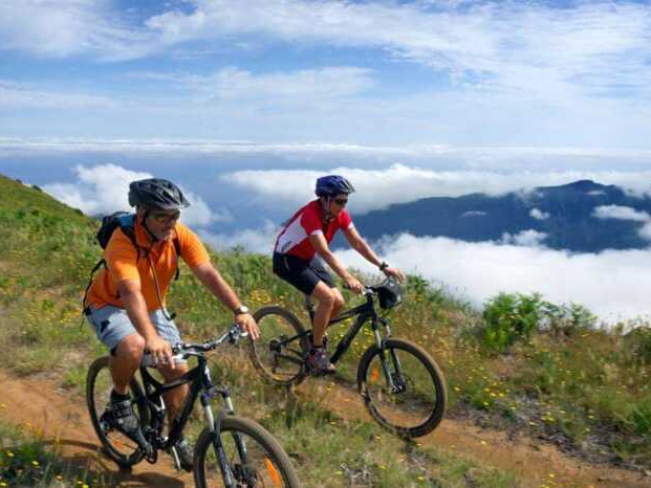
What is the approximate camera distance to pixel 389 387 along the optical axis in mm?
6413

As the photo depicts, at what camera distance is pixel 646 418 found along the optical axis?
6.28m

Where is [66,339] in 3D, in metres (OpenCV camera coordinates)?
(-3.79, 1.41, 8.40)

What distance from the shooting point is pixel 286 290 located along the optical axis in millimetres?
11411

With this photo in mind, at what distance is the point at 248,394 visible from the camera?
7151 mm

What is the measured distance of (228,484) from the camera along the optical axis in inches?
155

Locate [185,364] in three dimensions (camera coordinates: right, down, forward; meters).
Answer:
(-1.16, 1.00, 4.75)

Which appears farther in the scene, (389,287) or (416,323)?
(416,323)

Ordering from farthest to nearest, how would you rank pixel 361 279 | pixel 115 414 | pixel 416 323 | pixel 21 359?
pixel 361 279
pixel 416 323
pixel 21 359
pixel 115 414

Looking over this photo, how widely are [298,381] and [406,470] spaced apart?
2.39 m

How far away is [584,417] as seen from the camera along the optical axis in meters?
6.73

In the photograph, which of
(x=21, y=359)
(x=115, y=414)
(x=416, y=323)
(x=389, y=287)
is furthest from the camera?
(x=416, y=323)

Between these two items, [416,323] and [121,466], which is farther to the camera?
[416,323]

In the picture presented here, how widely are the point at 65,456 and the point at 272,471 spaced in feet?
8.72

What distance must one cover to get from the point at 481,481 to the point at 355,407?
2249mm

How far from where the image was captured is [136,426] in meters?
4.89

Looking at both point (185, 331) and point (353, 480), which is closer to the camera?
point (353, 480)

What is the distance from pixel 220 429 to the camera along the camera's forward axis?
402 centimetres

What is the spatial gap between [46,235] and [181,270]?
550 centimetres

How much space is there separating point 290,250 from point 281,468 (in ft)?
12.4

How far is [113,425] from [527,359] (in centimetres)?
564

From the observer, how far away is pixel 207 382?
428 centimetres

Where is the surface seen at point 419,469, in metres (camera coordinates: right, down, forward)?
(0.91, 2.18, 5.51)
